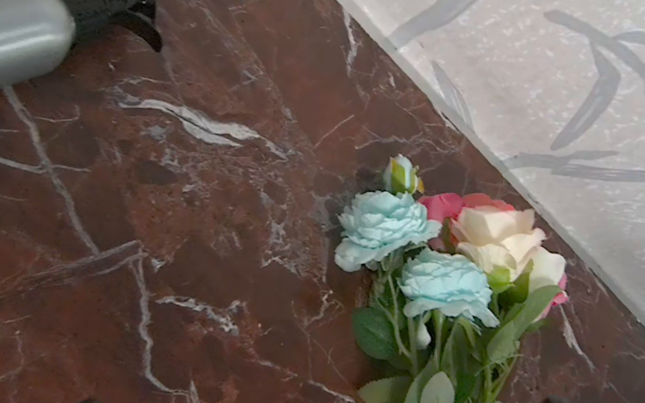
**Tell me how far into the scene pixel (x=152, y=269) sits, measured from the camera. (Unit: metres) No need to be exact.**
0.31 m

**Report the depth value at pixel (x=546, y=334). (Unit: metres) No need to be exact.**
0.56 m

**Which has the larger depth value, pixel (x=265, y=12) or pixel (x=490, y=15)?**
pixel (x=490, y=15)

